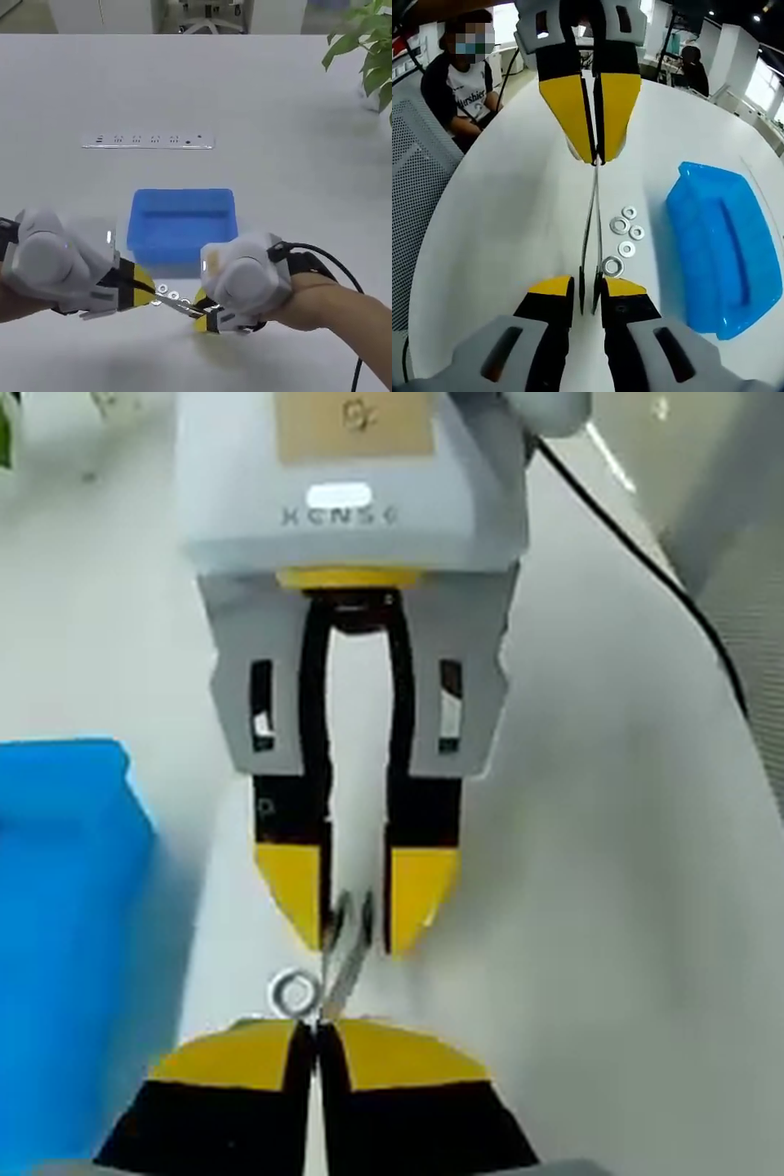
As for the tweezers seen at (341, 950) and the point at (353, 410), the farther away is the tweezers seen at (341, 950).
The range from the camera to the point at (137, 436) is 561 millimeters.
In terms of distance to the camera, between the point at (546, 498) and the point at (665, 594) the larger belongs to the point at (546, 498).
